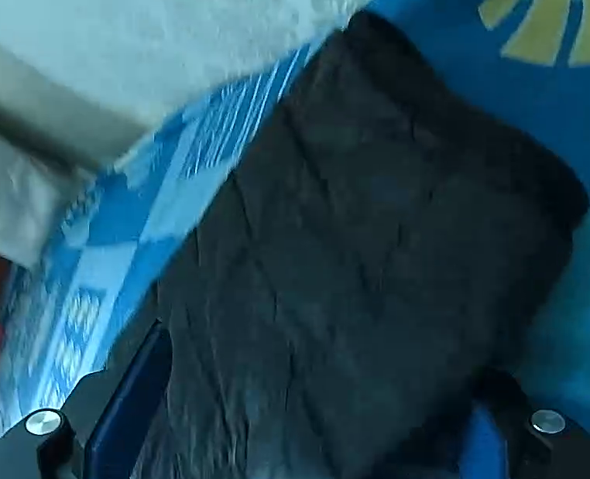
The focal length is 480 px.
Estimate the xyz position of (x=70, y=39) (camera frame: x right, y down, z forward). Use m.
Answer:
(-0.197, -0.172, 0.357)

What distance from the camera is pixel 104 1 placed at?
29.3 centimetres

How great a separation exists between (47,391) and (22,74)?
355 millimetres

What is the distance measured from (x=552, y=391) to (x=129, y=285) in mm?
304

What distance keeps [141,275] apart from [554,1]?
29.6cm

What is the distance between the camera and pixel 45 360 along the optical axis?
50.8 cm

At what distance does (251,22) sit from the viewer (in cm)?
26.8

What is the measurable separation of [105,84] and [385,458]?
1.398 ft

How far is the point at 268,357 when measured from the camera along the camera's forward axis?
14.0cm

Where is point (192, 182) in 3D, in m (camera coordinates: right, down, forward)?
(-0.068, -0.037, 0.308)

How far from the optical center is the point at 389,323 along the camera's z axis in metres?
0.107

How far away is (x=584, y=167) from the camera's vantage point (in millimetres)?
104

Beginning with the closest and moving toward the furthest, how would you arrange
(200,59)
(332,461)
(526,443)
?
(526,443) < (332,461) < (200,59)

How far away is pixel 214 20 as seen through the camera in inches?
10.98

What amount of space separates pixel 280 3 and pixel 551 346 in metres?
0.226

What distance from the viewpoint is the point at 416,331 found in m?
0.100

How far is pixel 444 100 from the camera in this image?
0.372 feet

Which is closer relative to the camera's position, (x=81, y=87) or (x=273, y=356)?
(x=273, y=356)

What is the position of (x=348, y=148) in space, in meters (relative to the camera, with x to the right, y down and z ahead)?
(0.016, -0.027, 0.138)

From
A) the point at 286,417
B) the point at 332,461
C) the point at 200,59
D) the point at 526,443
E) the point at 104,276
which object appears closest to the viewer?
the point at 526,443

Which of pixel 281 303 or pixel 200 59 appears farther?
pixel 200 59

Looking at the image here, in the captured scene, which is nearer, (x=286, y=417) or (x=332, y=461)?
(x=332, y=461)

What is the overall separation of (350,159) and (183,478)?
4.91 inches
